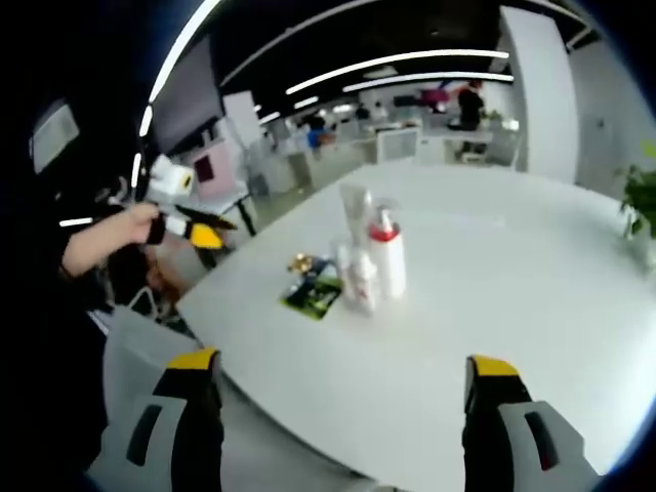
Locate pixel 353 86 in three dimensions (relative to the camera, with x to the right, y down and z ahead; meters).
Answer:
(0.267, -3.778, 3.739)

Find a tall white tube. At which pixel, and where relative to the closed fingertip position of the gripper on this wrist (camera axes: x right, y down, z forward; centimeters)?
(355,217), offset (1.0, -11.4, 19.7)

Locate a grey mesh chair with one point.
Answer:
[144,354]

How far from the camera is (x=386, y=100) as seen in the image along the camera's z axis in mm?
3790

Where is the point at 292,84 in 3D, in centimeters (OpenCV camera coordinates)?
(-110.8, -394.3, 373.3)

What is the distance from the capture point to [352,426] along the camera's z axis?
0.20 m

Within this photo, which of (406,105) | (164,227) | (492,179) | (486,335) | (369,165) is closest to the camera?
(486,335)

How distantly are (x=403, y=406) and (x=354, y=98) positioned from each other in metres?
5.25

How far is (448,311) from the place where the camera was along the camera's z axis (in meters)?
0.30

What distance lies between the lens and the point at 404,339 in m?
0.29

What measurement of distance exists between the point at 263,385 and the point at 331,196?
74.8cm

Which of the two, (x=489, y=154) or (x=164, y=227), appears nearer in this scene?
(x=164, y=227)

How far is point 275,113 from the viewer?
4175mm

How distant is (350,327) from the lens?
0.33m

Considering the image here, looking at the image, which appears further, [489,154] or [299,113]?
[299,113]

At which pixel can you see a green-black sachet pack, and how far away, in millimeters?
[312,296], 403 millimeters

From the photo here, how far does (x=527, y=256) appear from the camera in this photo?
335 mm

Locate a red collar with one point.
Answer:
[384,235]

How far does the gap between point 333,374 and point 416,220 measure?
0.44 metres

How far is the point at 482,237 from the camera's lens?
427 mm

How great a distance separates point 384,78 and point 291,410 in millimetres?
5215
